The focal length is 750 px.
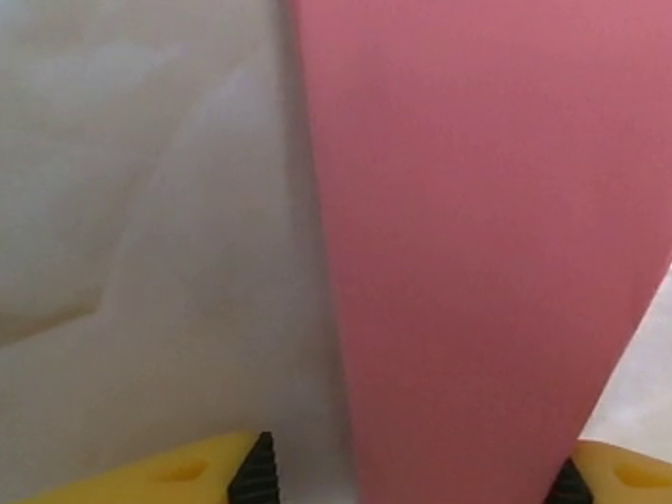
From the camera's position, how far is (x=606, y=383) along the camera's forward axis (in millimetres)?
106

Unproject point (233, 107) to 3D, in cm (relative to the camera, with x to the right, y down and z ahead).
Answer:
(-1.2, -1.7, 8.8)

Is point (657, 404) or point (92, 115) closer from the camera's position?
point (92, 115)

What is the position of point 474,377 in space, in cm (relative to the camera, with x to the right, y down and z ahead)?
(1.9, 1.7, 10.0)

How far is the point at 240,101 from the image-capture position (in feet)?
0.29

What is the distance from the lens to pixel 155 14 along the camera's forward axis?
0.09 metres

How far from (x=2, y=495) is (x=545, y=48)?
85 mm

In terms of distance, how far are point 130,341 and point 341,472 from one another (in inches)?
1.29

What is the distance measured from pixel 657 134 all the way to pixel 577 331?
0.03m

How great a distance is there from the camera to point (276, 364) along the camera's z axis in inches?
3.81

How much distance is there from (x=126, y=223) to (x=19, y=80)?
0.02 m

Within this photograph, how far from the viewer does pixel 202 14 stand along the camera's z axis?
0.09 meters

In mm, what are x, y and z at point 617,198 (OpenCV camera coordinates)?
(38, -7, 98)

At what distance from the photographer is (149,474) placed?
0.269 ft

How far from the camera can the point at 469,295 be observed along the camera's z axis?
97mm

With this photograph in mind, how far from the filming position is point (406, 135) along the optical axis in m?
0.09

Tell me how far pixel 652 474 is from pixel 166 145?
65 mm

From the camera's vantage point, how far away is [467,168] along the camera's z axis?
0.306 feet

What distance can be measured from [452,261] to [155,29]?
45 millimetres
